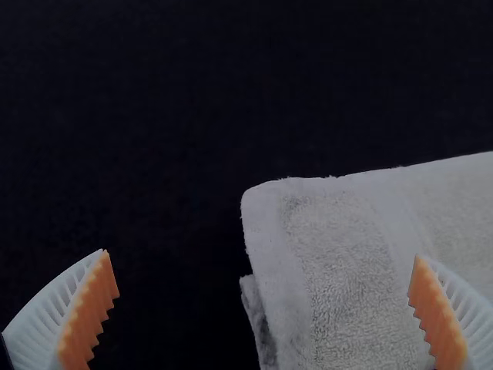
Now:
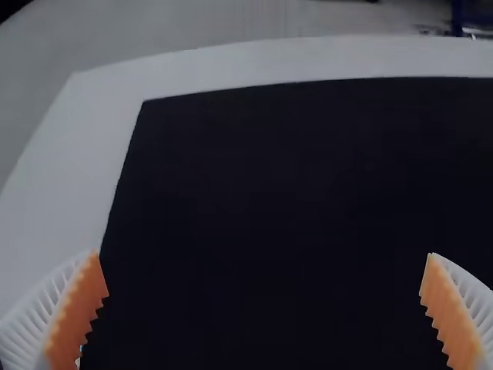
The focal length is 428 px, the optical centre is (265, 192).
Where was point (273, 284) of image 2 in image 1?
[180, 32]
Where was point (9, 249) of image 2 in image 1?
out of view
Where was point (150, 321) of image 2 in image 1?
[19, 100]
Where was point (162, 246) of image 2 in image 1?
[45, 17]
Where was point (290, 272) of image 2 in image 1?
[202, 18]
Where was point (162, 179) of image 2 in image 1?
out of view
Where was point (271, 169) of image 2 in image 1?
out of view
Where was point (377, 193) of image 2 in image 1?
out of view
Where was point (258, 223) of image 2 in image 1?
out of view
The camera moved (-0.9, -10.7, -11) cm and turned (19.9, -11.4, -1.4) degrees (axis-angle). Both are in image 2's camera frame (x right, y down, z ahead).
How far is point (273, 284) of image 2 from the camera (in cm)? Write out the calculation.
Same point in image 1: (180, 32)
Lens distortion: too large to triangulate
Estimated depth ≈ 43.4 cm
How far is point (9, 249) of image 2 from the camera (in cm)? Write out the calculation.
Same point in image 1: out of view, so can't triangulate
Estimated depth ≈ 50.3 cm
